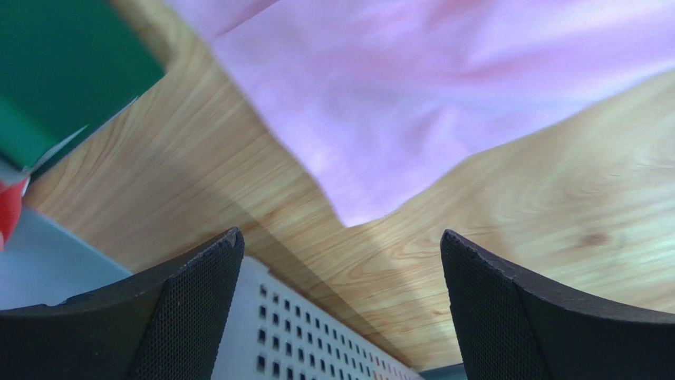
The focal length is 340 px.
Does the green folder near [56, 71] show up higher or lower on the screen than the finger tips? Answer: higher
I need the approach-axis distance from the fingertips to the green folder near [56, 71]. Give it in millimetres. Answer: 41 mm
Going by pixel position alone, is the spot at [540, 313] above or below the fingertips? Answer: below
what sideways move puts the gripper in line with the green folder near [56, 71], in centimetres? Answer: 11.3 cm to the left
